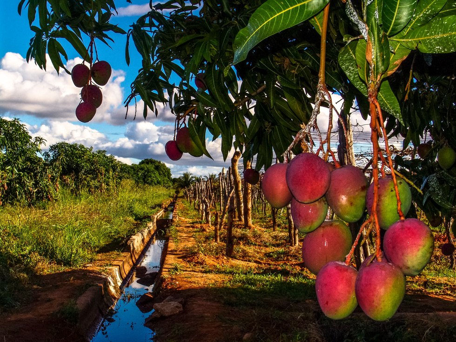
the mango leaf at pixel (355, 80) width (real) (cm) ... 5.6
the green and red mango at pixel (379, 289) span across (cm) ... 9.1
line length the green and red mango at pixel (379, 289) to the mango leaf at pixel (355, 80) (cm) ... 38.5
